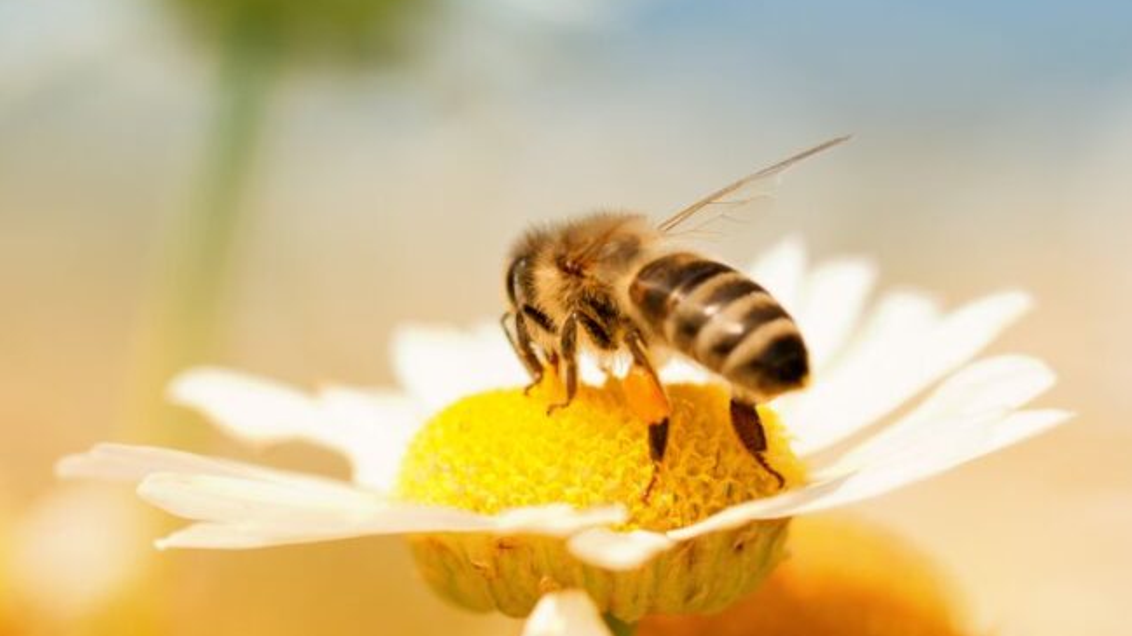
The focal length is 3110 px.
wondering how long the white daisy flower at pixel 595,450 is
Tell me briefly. Roughly 3.9 cm.
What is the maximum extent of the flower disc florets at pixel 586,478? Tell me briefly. around 1.5 cm
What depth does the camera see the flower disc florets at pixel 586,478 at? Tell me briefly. It's about 11.9 cm away.
